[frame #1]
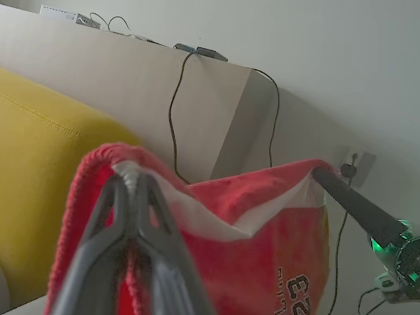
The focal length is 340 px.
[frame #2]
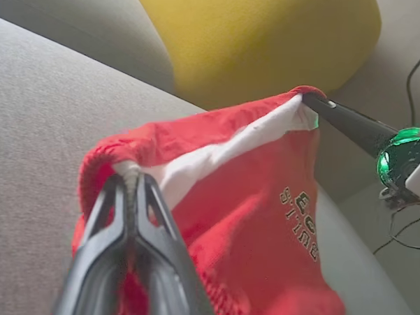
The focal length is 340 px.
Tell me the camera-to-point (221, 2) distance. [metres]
0.666
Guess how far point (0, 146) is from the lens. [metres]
0.166
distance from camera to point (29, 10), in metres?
0.421
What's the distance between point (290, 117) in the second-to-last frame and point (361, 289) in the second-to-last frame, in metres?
0.482
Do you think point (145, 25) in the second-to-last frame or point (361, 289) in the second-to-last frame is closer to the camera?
point (361, 289) in the second-to-last frame
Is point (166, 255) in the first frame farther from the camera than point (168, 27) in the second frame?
Nope
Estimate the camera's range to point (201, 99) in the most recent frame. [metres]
0.697
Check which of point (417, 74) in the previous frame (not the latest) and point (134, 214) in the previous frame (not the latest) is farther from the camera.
point (417, 74) in the previous frame (not the latest)
